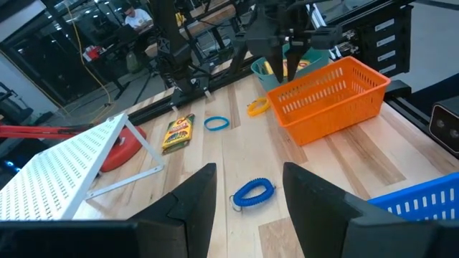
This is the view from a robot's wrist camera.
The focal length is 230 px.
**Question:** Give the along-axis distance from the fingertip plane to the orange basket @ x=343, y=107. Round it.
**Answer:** Along the gripper's pointing direction, the orange basket lies ahead of the fingertips by 0.21 m.

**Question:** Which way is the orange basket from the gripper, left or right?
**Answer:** The side of the gripper that the orange basket is on is the right.

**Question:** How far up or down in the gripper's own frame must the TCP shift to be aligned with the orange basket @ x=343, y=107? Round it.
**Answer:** The gripper's vertical error to the orange basket @ x=343, y=107, expressed in its own frame, is 0.02 m down.

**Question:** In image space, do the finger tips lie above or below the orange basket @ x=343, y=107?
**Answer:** In the image, the finger tips are below the orange basket @ x=343, y=107.

